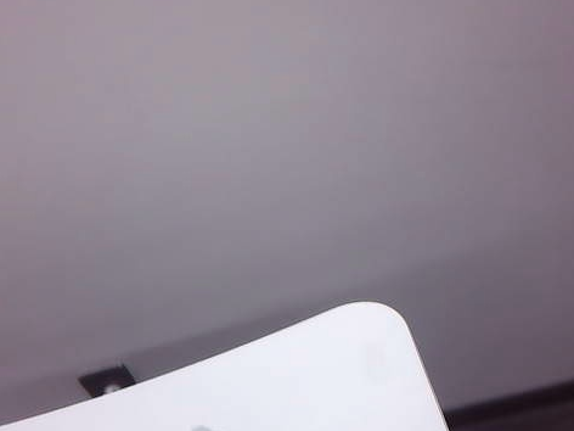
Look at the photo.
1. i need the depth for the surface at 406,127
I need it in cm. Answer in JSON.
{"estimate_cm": 76.0}
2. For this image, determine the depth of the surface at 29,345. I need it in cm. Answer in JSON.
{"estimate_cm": 93.7}
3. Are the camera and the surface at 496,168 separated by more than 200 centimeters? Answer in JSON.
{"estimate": false}
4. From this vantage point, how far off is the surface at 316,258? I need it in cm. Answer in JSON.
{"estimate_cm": 87.1}
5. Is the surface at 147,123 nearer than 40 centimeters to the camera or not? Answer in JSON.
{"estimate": false}
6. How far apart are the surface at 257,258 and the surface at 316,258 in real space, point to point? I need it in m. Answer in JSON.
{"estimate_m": 0.094}
